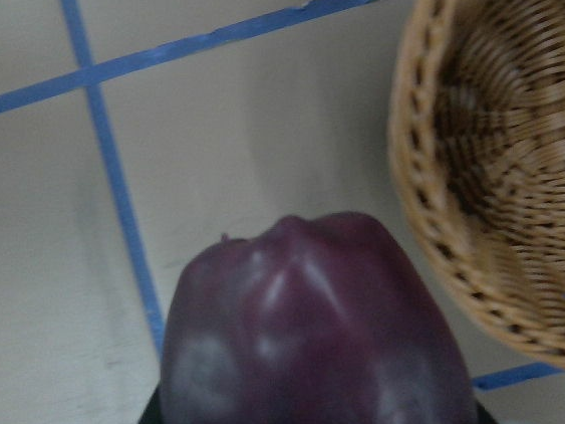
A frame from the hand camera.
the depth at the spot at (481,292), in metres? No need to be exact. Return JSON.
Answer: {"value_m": 0.20}
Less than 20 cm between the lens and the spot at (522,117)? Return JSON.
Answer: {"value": false}
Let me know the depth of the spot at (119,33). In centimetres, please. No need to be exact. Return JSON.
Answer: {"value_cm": 26}
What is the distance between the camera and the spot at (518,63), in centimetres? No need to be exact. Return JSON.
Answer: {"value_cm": 25}
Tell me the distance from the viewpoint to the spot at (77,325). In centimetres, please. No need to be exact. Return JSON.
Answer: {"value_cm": 28}
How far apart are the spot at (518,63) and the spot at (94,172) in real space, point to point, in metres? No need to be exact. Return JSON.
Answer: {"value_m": 0.24}
